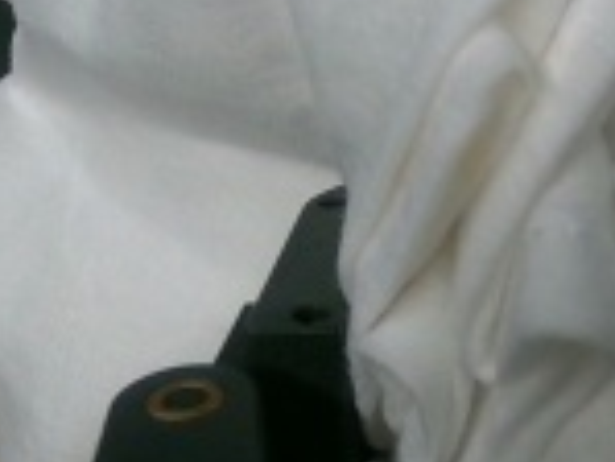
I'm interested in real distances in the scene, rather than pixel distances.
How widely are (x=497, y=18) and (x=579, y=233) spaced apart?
0.02m

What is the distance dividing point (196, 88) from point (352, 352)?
4.7 centimetres

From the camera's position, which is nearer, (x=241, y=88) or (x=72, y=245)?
(x=241, y=88)

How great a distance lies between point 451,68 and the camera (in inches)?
2.51

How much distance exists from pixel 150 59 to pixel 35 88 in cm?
4.8

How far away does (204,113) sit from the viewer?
0.12 metres

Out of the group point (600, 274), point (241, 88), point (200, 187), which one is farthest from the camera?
point (200, 187)

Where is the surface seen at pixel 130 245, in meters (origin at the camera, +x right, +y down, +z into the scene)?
(-0.023, 0.002, 0.128)

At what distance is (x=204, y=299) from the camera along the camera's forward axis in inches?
4.73

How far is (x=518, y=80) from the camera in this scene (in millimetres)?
61

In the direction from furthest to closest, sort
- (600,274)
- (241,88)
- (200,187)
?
(200,187) > (241,88) > (600,274)

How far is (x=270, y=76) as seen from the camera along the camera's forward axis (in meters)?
0.10

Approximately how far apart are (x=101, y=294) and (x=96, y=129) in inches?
1.10

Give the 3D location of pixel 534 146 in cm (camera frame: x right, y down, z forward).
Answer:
(1.6, -0.6, 6.0)

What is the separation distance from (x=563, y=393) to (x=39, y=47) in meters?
0.10

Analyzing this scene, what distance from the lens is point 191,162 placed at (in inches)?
4.98

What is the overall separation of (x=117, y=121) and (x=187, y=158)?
0.01m

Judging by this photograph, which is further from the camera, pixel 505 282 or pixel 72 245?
pixel 72 245

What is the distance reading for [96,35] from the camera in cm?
11.8

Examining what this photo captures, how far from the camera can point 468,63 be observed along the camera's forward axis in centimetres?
6.2

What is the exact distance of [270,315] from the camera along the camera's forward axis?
84 millimetres

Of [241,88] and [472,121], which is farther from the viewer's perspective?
[241,88]

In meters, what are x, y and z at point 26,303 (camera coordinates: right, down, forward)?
(-0.038, 0.010, 0.132)
